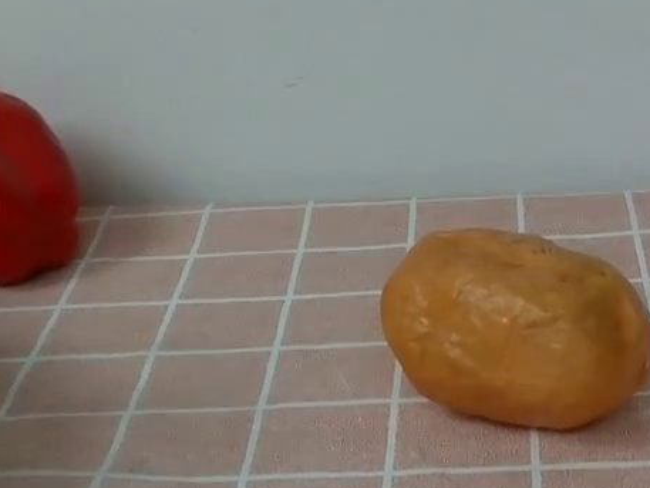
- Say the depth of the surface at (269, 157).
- About 0.596 m.
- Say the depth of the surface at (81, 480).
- About 0.419 m.
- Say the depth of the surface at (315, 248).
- About 0.543 m.
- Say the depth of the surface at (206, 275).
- About 0.533 m.
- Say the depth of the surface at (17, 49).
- About 0.582 m.
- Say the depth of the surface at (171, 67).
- About 0.578 m.
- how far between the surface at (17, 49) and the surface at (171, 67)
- About 0.068 m.
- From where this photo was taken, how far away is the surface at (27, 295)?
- About 0.533 m.
